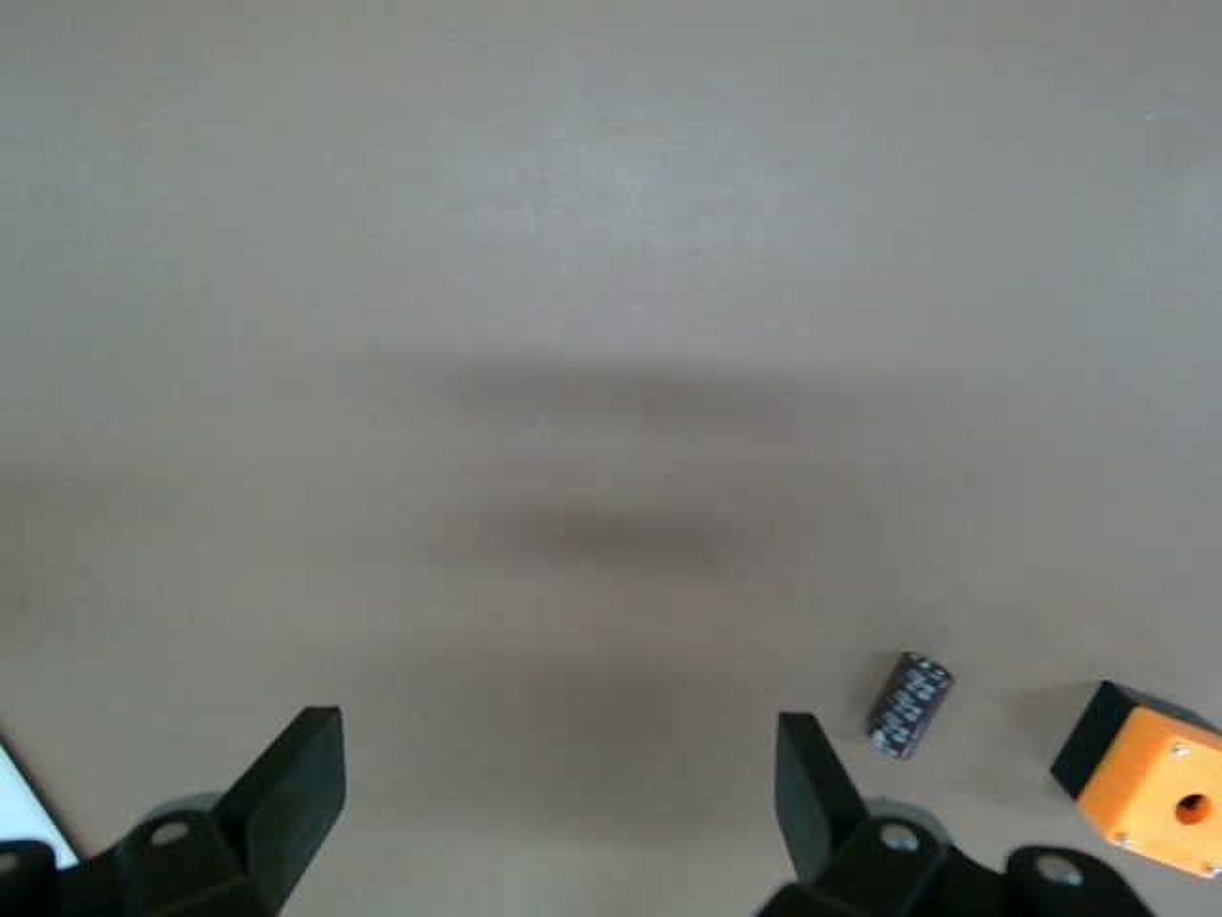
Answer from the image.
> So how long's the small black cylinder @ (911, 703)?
At full length, the small black cylinder @ (911, 703) measures close to 6.7cm.
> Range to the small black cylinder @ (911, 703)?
Seen from the camera, the small black cylinder @ (911, 703) lies at a depth of 45.6cm.
